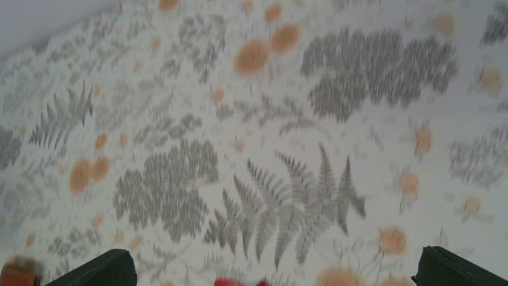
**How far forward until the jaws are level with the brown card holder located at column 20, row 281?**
0.197 meters

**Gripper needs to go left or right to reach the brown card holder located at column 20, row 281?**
left

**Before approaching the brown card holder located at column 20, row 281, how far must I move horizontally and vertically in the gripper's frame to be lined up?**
0.325 meters to the left, 0.236 meters down

